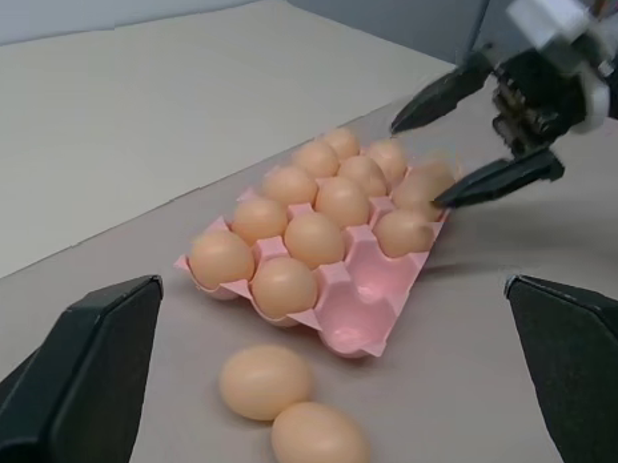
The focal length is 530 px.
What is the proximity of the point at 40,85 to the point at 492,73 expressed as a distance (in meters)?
0.423

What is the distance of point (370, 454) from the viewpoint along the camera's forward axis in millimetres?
247

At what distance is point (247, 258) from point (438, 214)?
156 millimetres

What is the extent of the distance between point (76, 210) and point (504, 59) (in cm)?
30.2

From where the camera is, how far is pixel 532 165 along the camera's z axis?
350 mm

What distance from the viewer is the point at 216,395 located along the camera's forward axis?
0.263m

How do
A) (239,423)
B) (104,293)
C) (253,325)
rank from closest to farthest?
(104,293) < (239,423) < (253,325)

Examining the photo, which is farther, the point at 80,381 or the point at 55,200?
the point at 55,200

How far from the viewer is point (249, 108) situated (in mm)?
557

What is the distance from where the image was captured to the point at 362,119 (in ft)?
1.926

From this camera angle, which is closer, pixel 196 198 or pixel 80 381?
pixel 80 381

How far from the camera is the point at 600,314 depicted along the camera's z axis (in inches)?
3.07

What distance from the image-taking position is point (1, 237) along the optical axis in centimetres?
33.1

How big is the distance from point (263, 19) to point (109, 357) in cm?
83.8

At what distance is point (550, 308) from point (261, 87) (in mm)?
553

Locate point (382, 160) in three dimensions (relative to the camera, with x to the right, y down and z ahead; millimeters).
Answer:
(60, -58, 438)

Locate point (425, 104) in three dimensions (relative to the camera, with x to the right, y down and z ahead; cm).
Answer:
(8.4, -9.2, 39.2)

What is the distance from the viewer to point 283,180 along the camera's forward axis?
1.226ft

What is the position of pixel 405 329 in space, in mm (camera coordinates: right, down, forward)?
(60, 62, 330)

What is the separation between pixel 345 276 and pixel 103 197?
19.4 cm

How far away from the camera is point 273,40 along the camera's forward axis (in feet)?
2.471

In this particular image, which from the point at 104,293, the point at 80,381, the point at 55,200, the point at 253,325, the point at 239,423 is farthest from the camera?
the point at 55,200

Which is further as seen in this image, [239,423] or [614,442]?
[239,423]
